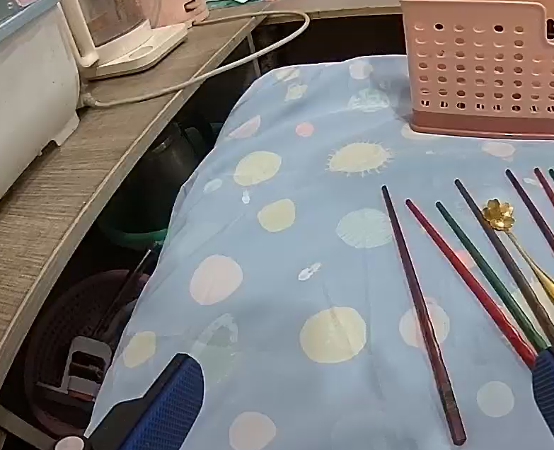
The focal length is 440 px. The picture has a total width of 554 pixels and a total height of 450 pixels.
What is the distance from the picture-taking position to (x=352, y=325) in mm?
298

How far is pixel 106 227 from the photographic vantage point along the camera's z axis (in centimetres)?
73.7

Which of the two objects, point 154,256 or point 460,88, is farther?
point 154,256

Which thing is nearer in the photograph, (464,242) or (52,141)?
(464,242)

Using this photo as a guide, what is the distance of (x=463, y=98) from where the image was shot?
397 millimetres

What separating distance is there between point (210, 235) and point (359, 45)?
0.656m

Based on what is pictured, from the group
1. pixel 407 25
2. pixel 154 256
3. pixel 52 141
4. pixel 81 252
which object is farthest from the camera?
pixel 81 252

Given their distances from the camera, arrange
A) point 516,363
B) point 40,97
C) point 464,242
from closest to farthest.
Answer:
point 516,363 < point 464,242 < point 40,97

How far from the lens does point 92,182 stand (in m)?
0.415

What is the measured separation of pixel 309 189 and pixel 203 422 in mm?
234

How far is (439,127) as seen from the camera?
1.418 feet

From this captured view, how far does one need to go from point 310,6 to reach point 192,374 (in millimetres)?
797

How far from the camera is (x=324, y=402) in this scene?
260mm

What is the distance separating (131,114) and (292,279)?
0.311m

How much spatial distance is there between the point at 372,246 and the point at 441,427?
158 mm

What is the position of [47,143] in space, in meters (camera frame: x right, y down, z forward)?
(-0.314, -0.106, 0.523)

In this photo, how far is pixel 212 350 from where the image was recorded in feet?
1.013

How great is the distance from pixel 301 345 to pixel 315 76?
1.216ft

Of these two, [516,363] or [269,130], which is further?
[269,130]

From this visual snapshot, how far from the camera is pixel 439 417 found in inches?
9.10

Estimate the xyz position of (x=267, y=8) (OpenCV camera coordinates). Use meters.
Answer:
(-0.031, -0.393, 0.728)

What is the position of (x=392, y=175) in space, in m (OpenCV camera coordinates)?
(0.108, -0.047, 0.397)

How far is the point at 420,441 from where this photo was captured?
22.3cm
